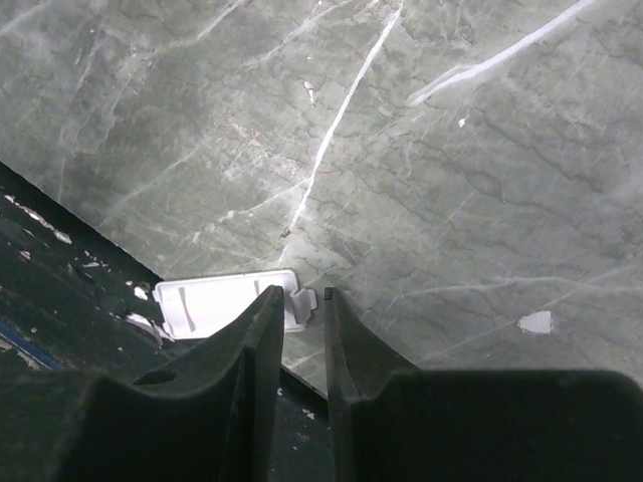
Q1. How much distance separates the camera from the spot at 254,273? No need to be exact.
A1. ~16 cm

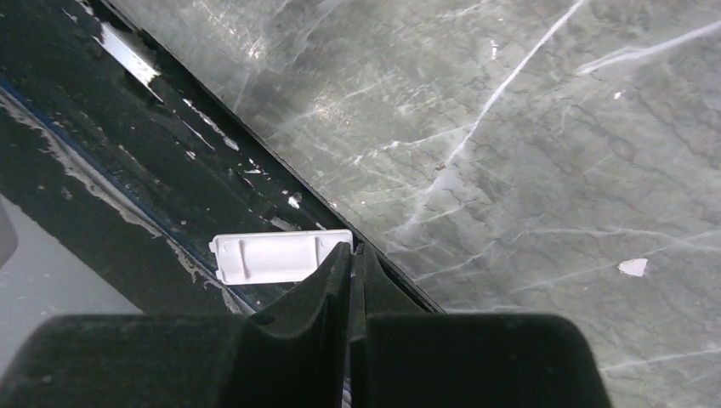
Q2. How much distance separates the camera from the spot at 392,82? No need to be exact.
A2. ~14 cm

